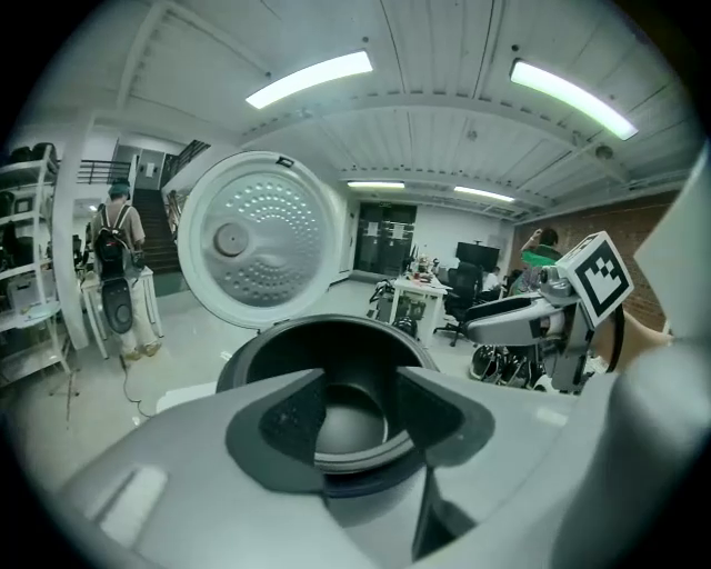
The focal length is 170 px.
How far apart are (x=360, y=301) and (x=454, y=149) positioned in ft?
10.840

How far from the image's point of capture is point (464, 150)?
1962 mm

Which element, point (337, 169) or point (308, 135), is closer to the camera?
point (308, 135)

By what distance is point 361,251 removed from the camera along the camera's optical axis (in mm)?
5590

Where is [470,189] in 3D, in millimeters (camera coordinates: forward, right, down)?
(2615, 2146, -1896)

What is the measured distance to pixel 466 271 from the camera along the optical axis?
2.274m

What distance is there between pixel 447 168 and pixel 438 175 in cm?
27.9

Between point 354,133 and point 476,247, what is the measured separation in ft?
13.081

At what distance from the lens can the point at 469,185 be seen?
109.55 inches

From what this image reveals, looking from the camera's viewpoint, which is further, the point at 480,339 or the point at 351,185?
the point at 351,185

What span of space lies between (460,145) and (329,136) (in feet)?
6.789

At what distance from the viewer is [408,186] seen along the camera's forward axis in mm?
3813

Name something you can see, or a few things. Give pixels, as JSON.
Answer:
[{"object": "backpack", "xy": [114, 240]}, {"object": "pot", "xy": [352, 428]}]

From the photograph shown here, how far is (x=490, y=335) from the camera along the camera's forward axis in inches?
6.22

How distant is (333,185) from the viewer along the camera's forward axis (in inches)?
139.61

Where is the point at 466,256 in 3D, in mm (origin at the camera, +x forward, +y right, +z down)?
(4145, 2954, -872)

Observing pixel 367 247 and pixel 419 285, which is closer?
pixel 419 285

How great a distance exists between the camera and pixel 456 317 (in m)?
2.151
